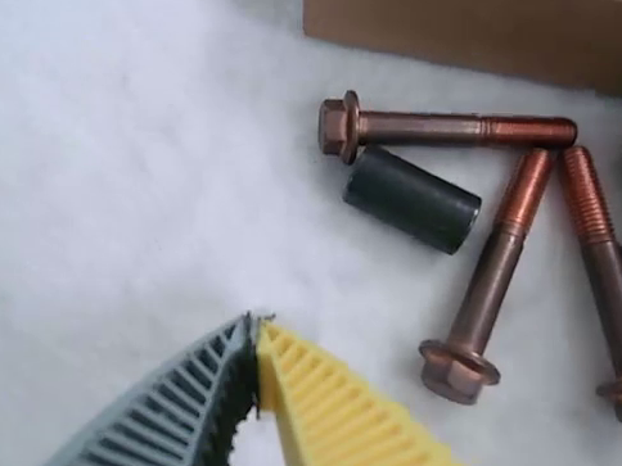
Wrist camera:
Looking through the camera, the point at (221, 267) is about 6.5 in away.
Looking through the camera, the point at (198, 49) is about 7.3 in away.
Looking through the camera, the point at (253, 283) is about 6.5 in away.
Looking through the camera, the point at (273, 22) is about 7.5 in away.
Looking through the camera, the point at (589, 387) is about 6.3 in away.
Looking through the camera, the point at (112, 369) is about 6.1 in away.
